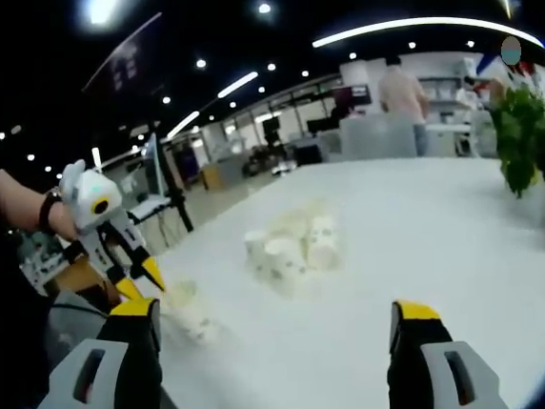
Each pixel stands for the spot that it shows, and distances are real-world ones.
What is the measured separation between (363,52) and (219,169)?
15.939ft

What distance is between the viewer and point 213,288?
0.369 m

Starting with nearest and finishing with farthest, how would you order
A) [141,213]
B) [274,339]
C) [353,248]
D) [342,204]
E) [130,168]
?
[274,339]
[353,248]
[342,204]
[141,213]
[130,168]

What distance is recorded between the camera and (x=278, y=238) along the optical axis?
1.061 ft

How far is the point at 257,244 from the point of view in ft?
1.124

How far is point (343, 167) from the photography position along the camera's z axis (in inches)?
39.65

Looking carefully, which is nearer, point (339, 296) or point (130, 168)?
point (339, 296)

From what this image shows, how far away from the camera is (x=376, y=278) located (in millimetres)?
274

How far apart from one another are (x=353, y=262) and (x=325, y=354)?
0.182m

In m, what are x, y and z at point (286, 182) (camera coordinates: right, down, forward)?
(0.070, -0.112, 1.025)

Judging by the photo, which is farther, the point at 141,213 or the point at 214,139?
the point at 214,139

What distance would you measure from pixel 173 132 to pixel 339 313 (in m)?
6.251

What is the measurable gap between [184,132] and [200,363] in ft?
20.103

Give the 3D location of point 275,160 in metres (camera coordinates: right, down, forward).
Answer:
(0.093, -1.217, 5.532)

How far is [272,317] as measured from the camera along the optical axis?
0.873 feet

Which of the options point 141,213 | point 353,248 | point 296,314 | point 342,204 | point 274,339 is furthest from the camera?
point 141,213

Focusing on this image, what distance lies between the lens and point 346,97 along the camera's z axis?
255.5cm

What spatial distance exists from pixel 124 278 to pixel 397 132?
118.6 centimetres

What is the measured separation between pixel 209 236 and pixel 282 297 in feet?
1.320

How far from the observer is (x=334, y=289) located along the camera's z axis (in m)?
0.286

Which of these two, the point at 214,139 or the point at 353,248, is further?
the point at 214,139

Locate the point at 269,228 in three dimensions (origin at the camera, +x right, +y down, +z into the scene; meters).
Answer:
(-0.006, 0.044, 0.375)

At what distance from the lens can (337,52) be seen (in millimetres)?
3672
